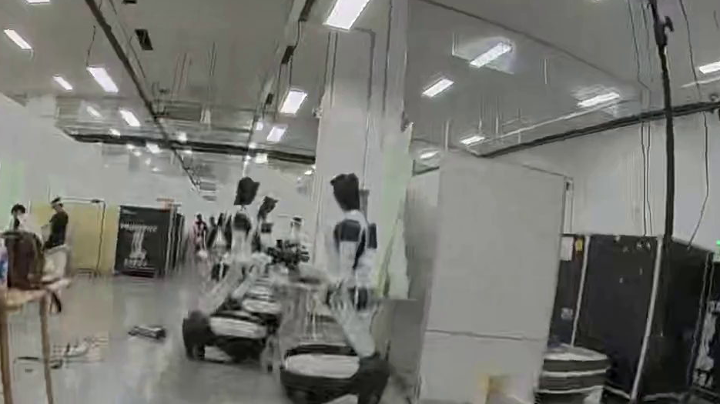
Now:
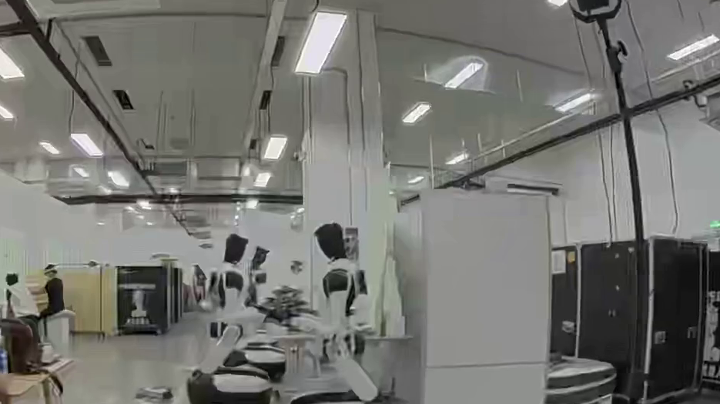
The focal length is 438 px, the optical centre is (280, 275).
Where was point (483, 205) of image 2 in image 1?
[501, 179]
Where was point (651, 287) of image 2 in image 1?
[655, 285]
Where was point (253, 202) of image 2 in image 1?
[263, 156]
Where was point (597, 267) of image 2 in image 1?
[604, 259]
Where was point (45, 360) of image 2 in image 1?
[45, 277]
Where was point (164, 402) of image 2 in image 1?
[157, 340]
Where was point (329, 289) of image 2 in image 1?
[340, 239]
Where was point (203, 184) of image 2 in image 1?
[215, 133]
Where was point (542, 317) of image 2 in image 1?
[546, 298]
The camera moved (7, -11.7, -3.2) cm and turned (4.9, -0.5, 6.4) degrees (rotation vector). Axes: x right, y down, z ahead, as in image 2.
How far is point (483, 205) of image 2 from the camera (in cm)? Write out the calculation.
Same point in image 1: (501, 179)
Lens distortion: too large to triangulate
Estimated depth ≈ 272.9 cm
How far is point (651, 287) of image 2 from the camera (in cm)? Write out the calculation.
Same point in image 1: (655, 285)
Lens distortion: too large to triangulate
Estimated depth ≈ 270.7 cm
